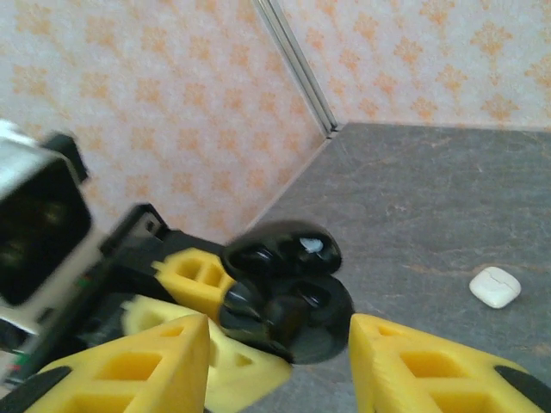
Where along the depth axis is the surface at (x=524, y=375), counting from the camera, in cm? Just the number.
6.1
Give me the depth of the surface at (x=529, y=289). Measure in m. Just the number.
0.392
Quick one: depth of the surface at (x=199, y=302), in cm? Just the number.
13.9
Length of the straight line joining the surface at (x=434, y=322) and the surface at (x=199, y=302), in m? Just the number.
0.380
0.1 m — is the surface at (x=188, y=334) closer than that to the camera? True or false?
True.
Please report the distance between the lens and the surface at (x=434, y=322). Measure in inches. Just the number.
16.6
